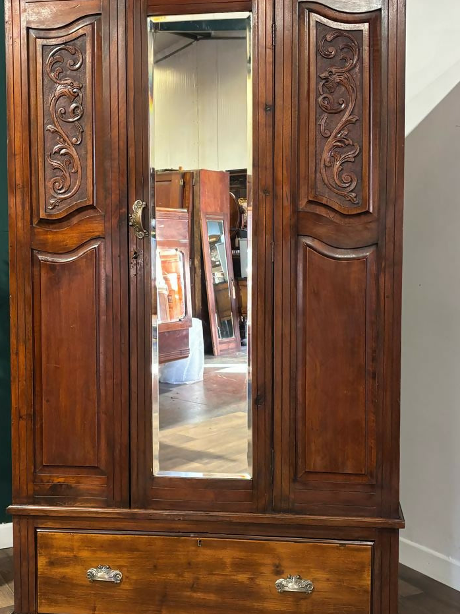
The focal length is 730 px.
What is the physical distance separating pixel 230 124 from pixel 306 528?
3.65 ft

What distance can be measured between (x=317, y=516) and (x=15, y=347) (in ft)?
3.17

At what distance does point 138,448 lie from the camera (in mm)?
2034

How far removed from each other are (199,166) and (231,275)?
1.02 feet

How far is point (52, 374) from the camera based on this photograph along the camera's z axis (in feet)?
6.77

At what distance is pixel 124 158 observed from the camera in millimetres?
1987

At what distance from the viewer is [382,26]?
187cm

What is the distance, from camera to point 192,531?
2.00 meters

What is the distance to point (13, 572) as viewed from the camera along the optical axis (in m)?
2.48

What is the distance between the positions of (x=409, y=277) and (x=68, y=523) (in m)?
1.47

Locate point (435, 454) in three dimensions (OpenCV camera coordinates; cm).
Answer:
(72, 52, 256)

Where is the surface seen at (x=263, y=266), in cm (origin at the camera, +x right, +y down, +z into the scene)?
(9, -11, 197)

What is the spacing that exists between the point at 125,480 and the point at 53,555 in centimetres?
30

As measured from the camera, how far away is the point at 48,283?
2.05 metres

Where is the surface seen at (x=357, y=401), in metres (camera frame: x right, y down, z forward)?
(0.34, 0.26, 1.96)

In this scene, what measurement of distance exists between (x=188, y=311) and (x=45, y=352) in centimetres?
44

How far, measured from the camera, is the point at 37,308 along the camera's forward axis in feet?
6.75

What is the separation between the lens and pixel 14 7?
6.57ft
